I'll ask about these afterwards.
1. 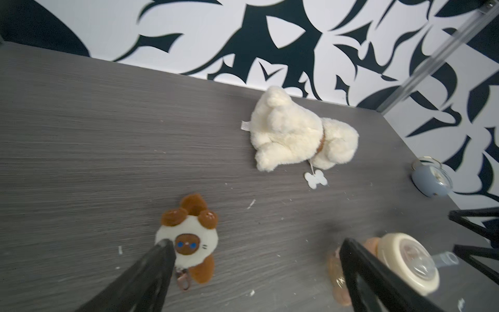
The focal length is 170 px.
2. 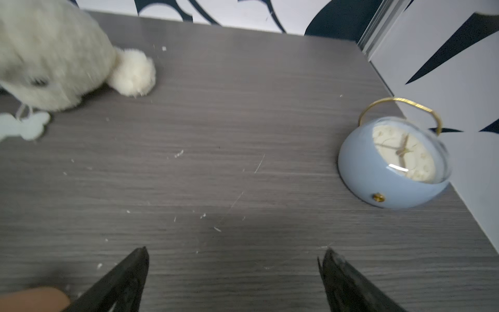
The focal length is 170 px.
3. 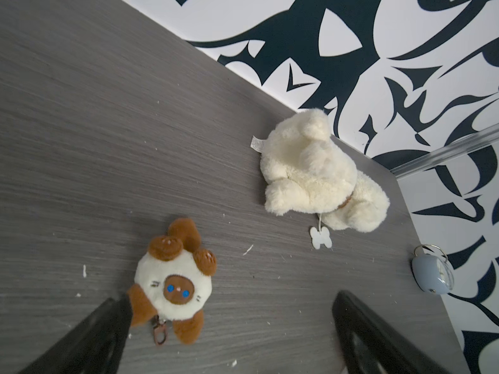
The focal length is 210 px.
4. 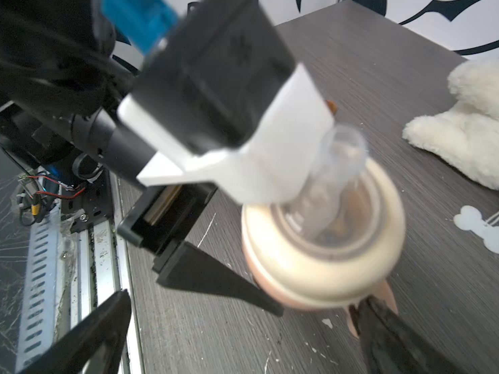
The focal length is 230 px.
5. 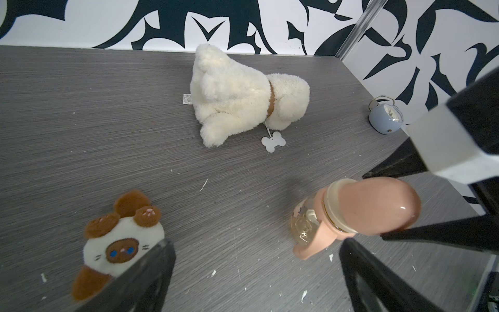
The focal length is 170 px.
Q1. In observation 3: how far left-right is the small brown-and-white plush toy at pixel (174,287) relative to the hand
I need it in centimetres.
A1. About 4.9 cm left, I think.

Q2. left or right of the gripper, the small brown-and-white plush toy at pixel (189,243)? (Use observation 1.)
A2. Looks like left.

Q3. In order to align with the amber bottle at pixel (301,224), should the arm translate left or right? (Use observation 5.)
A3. Looks like right.

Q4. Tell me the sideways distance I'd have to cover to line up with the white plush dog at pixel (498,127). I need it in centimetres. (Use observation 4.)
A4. 28.4 cm right, more or less.

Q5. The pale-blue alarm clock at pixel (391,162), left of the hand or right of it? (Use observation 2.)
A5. Easy: right.

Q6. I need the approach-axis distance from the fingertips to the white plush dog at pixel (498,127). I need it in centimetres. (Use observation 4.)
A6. Estimated 19.5 cm.

